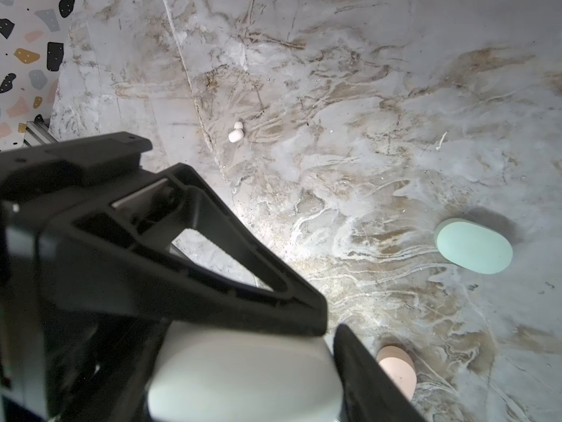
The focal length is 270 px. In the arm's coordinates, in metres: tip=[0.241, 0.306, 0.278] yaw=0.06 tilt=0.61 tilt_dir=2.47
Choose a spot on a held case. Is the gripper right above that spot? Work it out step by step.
Held case: at (245, 377)
Spot straight below the gripper: (246, 339)
Offset right in the picture: about 0.009 m
Offset up in the picture: about 0.003 m
Picture right, in the arm's axes = (cos(yaw), sin(yaw)) = (cos(0.06), sin(0.06)) = (0.998, 0.060)
Picture up, in the arm's axes = (-sin(yaw), cos(yaw)) = (-0.060, 0.998)
Move = offset right * picture right + offset up * picture up = 0.009 * (0.998, 0.060) + 0.003 * (-0.060, 0.998) = (0.009, 0.004) m
New position = tip + move = (0.241, 0.306) + (0.009, 0.004) = (0.250, 0.310) m
Distance to move = sqrt(0.009^2 + 0.004^2) = 0.010 m
Lined up (within 0.02 m)? 0.010 < 0.02, so yes
